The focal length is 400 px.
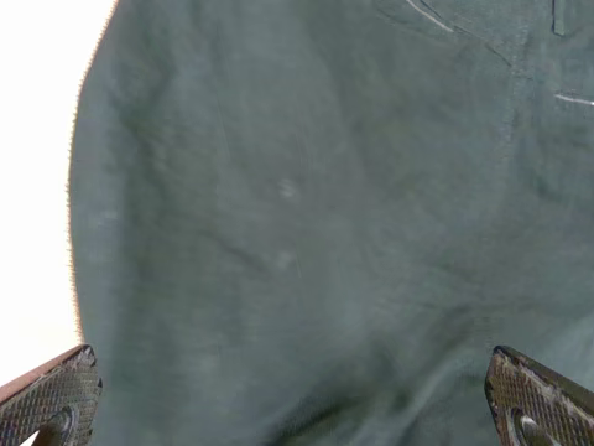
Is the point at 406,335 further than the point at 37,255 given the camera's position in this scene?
Yes

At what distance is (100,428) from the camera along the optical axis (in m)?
0.189

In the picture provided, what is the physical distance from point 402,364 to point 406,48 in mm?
210

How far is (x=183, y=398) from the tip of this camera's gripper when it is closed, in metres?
0.138

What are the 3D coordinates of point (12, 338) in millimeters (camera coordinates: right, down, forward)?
(-126, 51, 176)

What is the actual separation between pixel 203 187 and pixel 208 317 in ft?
0.226

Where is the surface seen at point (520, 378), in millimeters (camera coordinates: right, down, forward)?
(46, 32, 81)

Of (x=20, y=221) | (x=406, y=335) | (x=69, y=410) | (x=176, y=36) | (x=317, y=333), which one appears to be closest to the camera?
(x=69, y=410)

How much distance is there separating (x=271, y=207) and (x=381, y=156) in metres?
0.083

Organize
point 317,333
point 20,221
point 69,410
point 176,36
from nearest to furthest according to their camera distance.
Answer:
point 69,410 → point 20,221 → point 176,36 → point 317,333

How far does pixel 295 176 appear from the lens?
23.5cm

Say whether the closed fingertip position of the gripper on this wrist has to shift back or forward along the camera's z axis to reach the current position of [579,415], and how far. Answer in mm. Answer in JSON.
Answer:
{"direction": "back", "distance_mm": 30}

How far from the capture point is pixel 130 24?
19.9 centimetres

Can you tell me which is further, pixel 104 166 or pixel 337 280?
pixel 337 280

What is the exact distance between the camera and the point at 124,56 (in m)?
0.198

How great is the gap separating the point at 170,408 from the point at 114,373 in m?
0.034

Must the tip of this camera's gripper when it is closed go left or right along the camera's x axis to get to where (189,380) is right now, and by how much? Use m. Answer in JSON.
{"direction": "left", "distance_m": 0.055}

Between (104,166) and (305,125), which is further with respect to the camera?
(305,125)

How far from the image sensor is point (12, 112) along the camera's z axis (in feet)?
0.583

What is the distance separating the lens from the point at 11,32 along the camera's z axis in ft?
0.585

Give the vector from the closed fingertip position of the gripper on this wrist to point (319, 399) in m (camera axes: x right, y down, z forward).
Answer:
(0.014, 0.071, 0.143)

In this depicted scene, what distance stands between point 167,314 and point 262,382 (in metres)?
0.067

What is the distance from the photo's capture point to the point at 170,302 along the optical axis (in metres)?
0.204

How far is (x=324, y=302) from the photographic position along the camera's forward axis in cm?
23.9

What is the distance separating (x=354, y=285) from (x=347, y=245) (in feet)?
0.081

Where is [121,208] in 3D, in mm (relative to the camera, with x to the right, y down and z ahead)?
(-86, -7, 196)

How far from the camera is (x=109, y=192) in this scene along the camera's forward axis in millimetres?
194
